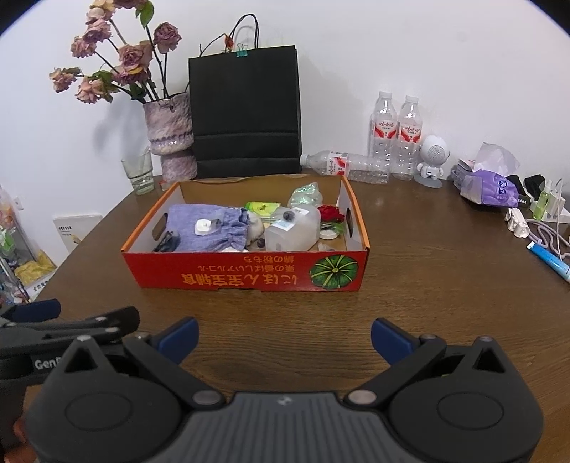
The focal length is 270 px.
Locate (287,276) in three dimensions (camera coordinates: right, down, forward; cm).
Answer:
(0.1, 2.4, 33.2)

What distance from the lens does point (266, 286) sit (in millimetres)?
346

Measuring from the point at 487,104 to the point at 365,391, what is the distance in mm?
821

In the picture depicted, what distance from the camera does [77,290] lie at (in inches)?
14.32

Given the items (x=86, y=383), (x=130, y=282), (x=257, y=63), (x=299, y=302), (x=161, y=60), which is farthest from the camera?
(x=161, y=60)

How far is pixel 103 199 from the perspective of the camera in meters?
0.859

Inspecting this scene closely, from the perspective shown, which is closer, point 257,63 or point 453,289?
point 453,289

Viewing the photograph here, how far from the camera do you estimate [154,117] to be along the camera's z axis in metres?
0.528

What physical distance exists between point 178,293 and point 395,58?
27.58 inches

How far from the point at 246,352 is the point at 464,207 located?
58.1 cm

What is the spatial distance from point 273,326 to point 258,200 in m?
0.270

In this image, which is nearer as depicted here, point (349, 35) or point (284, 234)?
point (284, 234)

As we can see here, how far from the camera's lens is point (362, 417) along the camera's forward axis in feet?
0.158

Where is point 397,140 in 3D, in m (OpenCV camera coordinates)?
(0.278, -0.293, 0.576)

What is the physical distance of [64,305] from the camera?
335mm

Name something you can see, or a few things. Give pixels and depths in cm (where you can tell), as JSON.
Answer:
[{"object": "purple cloth pouch", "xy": [188, 235], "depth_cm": 37.2}, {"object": "clear plastic jar", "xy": [294, 228]}, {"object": "purple tissue pack", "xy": [488, 185], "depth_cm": 46.8}, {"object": "blue tube", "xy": [549, 260]}, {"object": "red flower", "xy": [330, 213], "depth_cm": 41.2}, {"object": "crumpled greenish wrapper", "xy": [306, 194], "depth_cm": 45.2}]

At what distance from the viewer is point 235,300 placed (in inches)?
13.58
